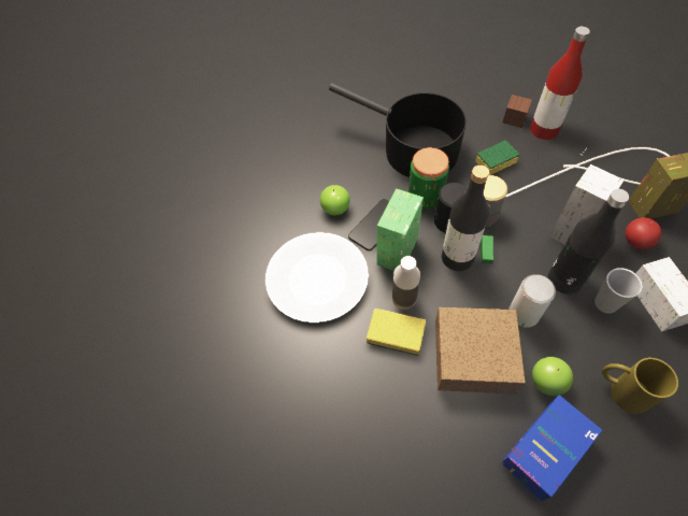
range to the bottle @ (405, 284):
104.0 centimeters
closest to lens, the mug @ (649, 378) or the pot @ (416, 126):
The mug
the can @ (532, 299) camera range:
100.0 centimeters
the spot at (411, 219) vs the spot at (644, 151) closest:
The spot at (411, 219)
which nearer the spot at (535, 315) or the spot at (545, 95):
The spot at (535, 315)
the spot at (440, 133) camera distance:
140.6 centimeters
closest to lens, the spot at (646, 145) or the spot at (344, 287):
The spot at (344, 287)
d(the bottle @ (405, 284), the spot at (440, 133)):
55.6 centimeters
